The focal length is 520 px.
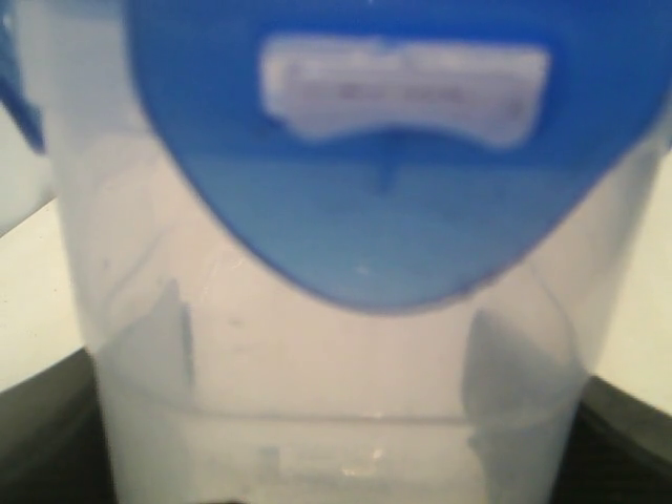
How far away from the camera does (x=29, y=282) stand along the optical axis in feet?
1.350

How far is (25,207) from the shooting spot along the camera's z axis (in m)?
0.523

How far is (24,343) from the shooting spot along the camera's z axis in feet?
1.139

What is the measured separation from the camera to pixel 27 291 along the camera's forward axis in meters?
0.401

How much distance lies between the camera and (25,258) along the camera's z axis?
17.52 inches

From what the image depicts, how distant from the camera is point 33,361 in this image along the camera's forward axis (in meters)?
0.331

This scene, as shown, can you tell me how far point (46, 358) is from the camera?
332 mm

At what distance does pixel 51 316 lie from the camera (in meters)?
0.371

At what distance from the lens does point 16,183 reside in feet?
1.675
